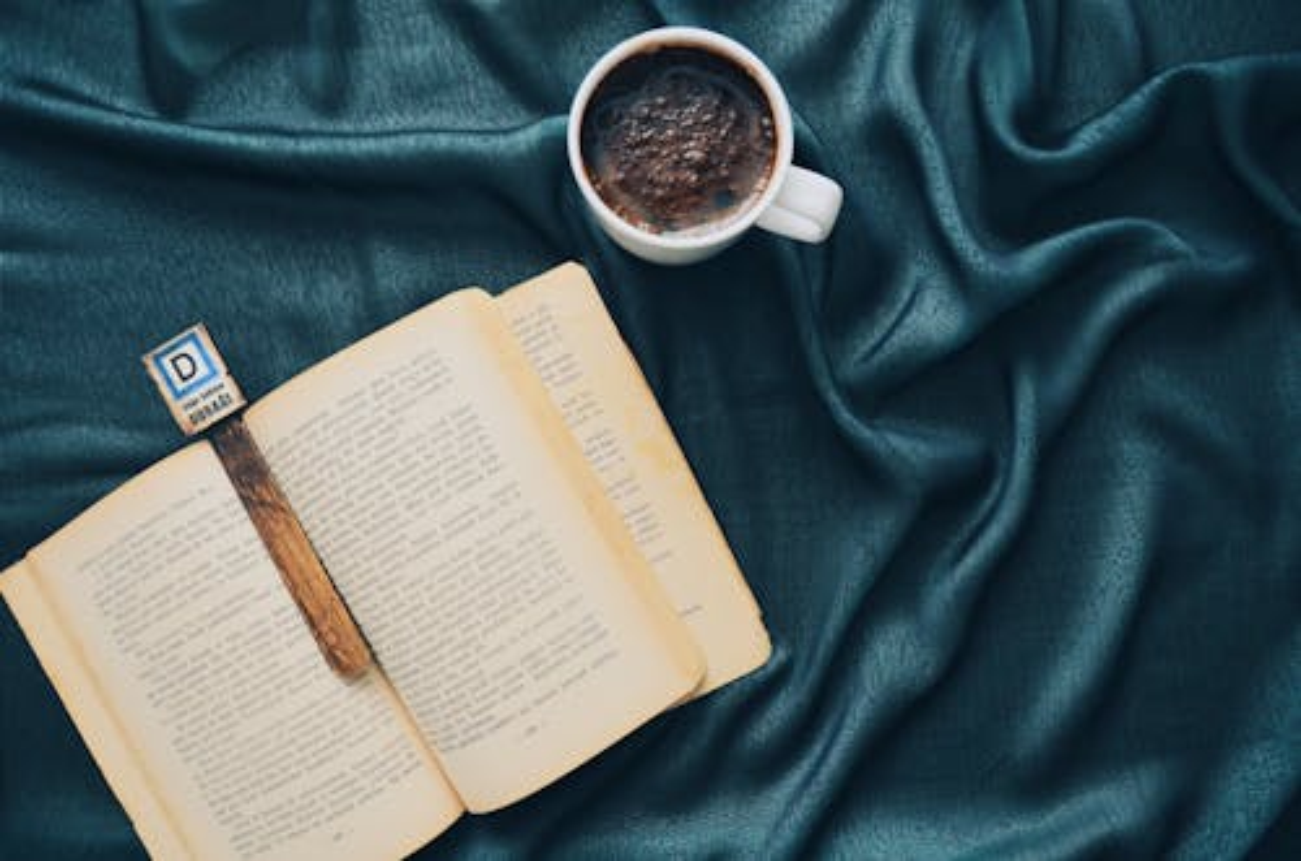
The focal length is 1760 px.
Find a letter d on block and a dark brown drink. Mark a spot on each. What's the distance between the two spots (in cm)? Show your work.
Letter d on block: pixel (193, 381), depth ≈ 70.1 cm
Dark brown drink: pixel (677, 139), depth ≈ 68.6 cm
Difference across the image ≈ 21.5 cm
Depth difference = 70.1 - 68.6 = 1.5 cm
Distance = √(difference across the image² + depth difference²) = √(21.5² + 1.5²) = 21.6 cm
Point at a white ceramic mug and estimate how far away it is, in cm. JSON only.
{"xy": [771, 209], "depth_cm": 67.2}
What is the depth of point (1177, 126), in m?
0.73
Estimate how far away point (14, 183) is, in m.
0.74
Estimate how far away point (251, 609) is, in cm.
69.9
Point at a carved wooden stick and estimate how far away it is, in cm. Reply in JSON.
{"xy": [256, 487], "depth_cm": 69.6}
